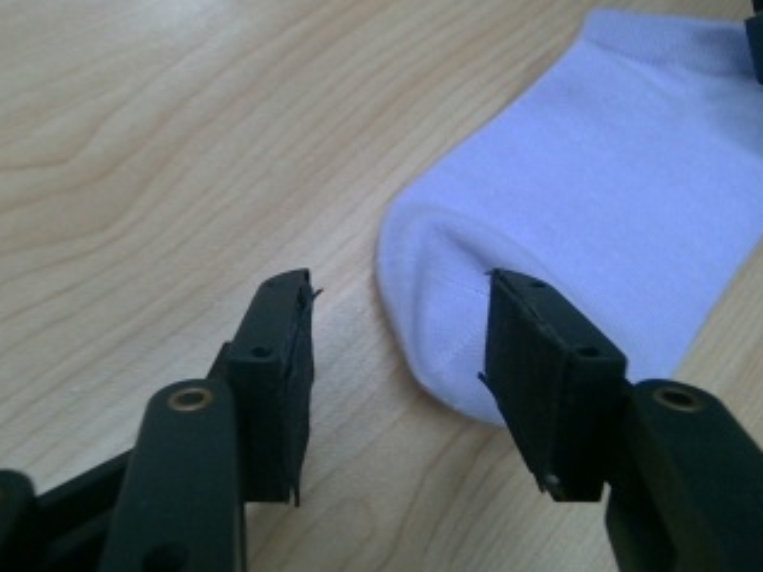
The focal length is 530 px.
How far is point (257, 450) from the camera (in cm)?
7.5
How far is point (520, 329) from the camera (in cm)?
8.4
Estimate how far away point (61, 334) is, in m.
0.12
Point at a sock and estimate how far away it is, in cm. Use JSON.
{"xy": [616, 191], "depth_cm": 15.4}
